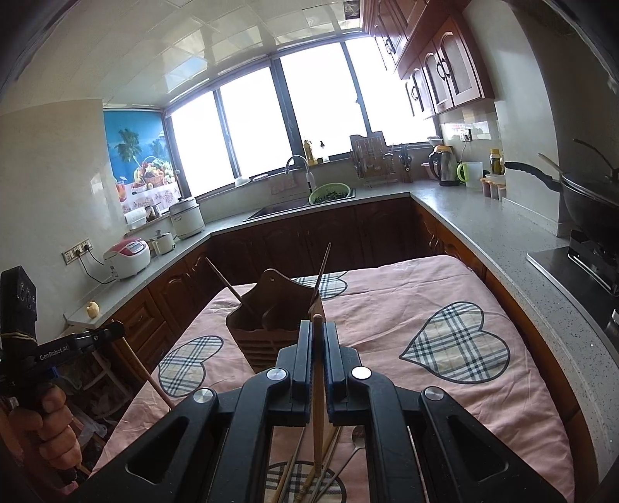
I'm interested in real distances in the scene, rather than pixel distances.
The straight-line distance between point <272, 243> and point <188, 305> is 0.71 m.
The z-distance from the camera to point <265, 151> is 2.07 m.
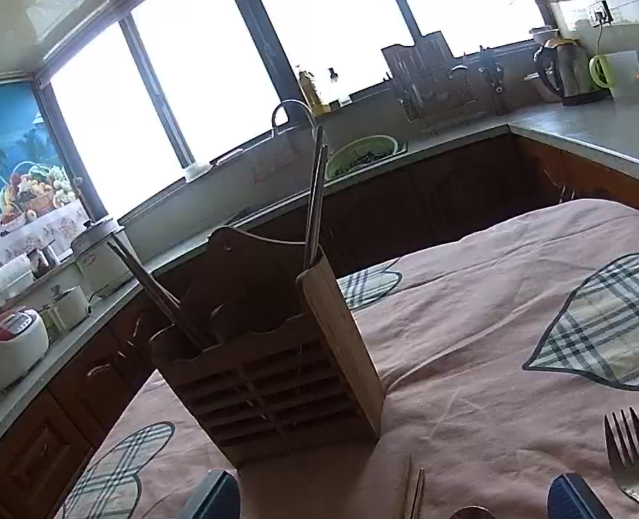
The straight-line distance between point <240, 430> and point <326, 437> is 0.07 m.
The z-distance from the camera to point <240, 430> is 0.34 m.
